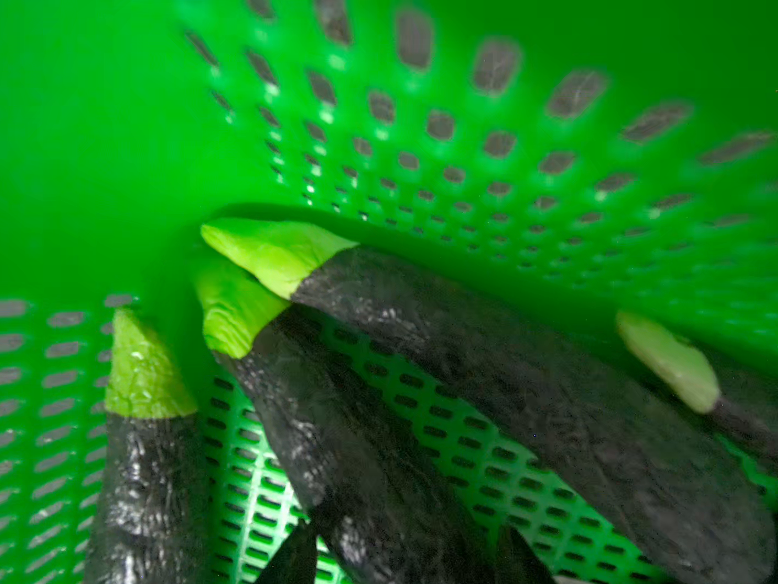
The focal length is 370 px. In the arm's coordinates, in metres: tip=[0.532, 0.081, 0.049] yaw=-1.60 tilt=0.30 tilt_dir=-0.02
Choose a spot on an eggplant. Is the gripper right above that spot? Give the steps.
Eggplant: at (360, 459)
Going straight down, the gripper lands at: (413, 543)
Offset right in the picture ≈ -0.013 m
Offset up in the picture ≈ 0.023 m
Picture right, in the arm's axes = (cos(yaw), sin(yaw)) = (cos(-1.60), sin(-1.60)) = (-0.029, -1.000)
Picture up, in the arm's axes = (-sin(yaw), cos(yaw)) = (1.000, -0.029)
Move = offset right × picture right + offset up × picture up = -0.013 × (-0.029, -1.000) + 0.023 × (1.000, -0.029) = (0.023, 0.012) m
New position = tip + move = (0.532, 0.081) + (0.023, 0.012) = (0.555, 0.093) m
Length of the move = √(0.023² + 0.012²) = 0.026 m
Lined up (within 0.02 m)? 0.026 ≥ 0.02, so no
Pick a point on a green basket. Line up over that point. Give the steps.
Green basket: at (44, 143)
Going straight down, the gripper lands at: (413, 543)
Offset right in the picture ≈ -0.058 m
Offset up in the picture ≈ 0.082 m
Picture right, in the arm's axes = (cos(yaw), sin(yaw)) = (cos(-1.60), sin(-1.60)) = (-0.029, -1.000)
Picture up, in the arm's axes = (-sin(yaw), cos(yaw)) = (1.000, -0.029)
Move = offset right × picture right + offset up × picture up = -0.058 × (-0.029, -1.000) + 0.082 × (1.000, -0.029) = (0.084, 0.056) m
New position = tip + move = (0.532, 0.081) + (0.084, 0.056) = (0.616, 0.137) m
Length of the move = √(0.084² + 0.056²) = 0.101 m
Lined up already (within 0.02 m)? 0.101 ≥ 0.02, so no
